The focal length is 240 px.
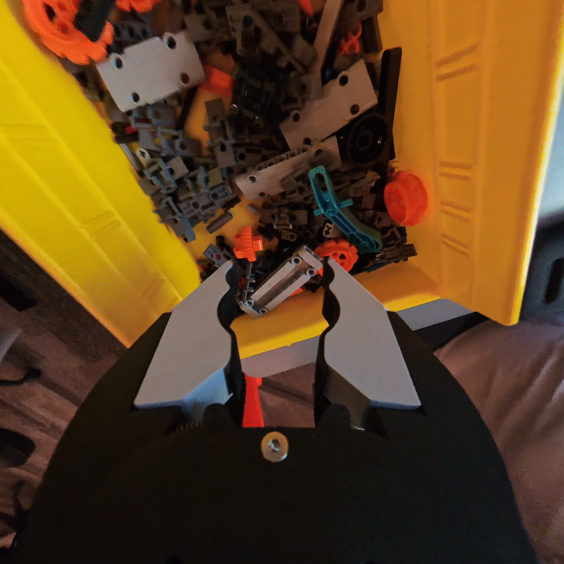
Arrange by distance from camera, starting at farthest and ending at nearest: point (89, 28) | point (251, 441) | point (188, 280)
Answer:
point (188, 280) → point (89, 28) → point (251, 441)

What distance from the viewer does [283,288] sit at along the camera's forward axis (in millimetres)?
207

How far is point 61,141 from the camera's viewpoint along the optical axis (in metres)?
0.128

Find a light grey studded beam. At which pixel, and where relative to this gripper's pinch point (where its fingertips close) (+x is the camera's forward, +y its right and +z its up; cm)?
[282,282], offset (5.4, 0.1, -1.4)

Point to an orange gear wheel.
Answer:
(337,253)

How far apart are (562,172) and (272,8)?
249mm

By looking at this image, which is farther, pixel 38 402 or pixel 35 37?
pixel 38 402

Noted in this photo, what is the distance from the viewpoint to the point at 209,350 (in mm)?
77

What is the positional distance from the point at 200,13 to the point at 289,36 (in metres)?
0.052

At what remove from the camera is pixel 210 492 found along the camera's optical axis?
44 millimetres

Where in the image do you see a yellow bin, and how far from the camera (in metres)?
(76,195), 0.127 metres

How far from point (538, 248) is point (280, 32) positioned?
261mm

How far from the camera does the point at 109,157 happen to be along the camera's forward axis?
0.155 metres

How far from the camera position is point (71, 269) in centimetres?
11.6

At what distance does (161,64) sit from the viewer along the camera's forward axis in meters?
0.136

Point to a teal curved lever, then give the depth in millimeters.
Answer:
(339, 213), 165 millimeters

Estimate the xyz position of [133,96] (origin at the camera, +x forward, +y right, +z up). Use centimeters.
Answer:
(14.4, -9.0, 11.3)

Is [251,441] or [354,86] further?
[354,86]

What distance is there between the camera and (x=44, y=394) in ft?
4.574

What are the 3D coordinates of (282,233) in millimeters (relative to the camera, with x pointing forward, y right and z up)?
(201, 0, 42)

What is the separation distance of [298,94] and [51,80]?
138mm

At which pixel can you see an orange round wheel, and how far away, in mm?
(404, 198), 158 mm
